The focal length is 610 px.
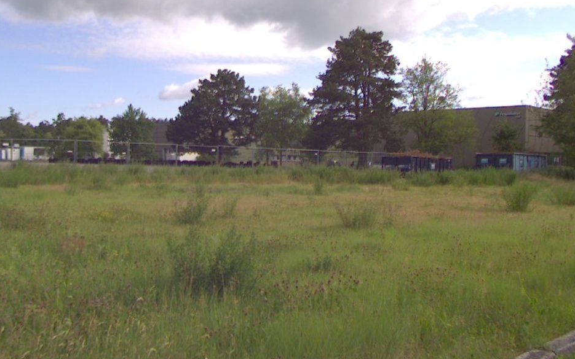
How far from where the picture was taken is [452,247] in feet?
31.8

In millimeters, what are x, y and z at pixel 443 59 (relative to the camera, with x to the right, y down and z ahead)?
(19404, -14841, 82260)

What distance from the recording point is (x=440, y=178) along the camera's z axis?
1284 inches

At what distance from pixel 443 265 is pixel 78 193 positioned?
14.3 m

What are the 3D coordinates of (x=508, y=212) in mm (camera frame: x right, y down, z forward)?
(5745, 840, 17482)

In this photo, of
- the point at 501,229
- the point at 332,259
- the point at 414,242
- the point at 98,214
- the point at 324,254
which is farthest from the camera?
the point at 501,229

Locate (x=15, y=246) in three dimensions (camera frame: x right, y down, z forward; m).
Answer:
(-3.57, 0.86, 7.59)

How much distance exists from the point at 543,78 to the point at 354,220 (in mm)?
39039

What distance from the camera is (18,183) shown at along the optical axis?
64.6 ft

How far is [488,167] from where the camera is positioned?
121 ft

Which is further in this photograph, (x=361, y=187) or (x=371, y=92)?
(x=371, y=92)

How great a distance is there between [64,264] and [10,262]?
28.3 inches

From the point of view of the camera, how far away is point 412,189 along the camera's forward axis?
1102 inches

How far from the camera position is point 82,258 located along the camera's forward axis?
23.9 ft

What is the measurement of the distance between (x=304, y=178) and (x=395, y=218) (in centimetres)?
1755

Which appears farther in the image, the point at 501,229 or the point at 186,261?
the point at 501,229

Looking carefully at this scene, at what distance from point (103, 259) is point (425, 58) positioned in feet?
262

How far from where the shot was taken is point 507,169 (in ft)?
125

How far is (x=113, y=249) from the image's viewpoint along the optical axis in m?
8.01

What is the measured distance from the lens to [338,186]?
2592 centimetres

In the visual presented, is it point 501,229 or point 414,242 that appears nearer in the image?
point 414,242

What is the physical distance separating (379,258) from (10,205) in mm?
9409

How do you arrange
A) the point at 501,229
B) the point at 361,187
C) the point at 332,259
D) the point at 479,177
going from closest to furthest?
1. the point at 332,259
2. the point at 501,229
3. the point at 361,187
4. the point at 479,177
